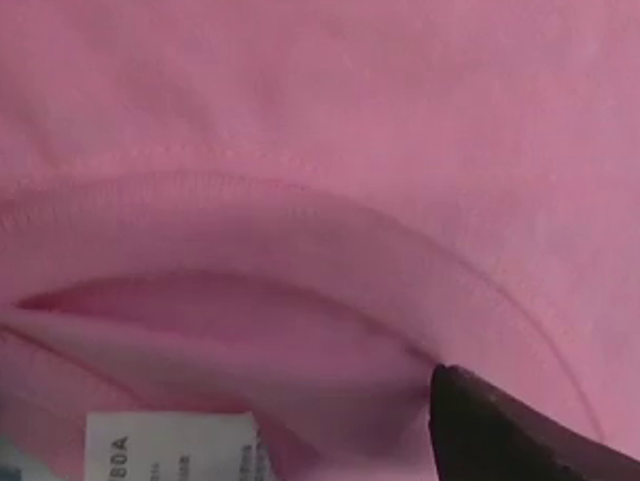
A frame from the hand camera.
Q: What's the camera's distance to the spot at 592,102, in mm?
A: 149 mm.
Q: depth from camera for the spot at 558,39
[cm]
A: The camera is 14 cm from the spot at 558,39.
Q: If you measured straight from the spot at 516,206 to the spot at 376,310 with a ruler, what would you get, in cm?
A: My estimate is 3 cm.
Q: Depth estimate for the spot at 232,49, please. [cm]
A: It's about 13 cm away.
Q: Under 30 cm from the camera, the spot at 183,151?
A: Yes
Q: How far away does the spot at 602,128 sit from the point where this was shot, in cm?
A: It's 15 cm away.
